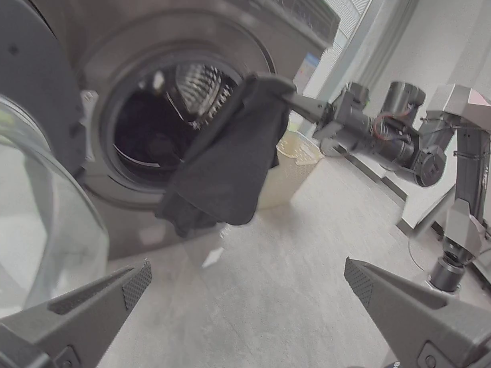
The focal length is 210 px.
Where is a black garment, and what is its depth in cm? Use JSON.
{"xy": [218, 182], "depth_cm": 29.7}
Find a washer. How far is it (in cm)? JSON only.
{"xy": [162, 3], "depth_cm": 23.1}
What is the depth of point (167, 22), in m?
0.256
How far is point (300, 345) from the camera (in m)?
0.531
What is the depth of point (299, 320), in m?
0.613
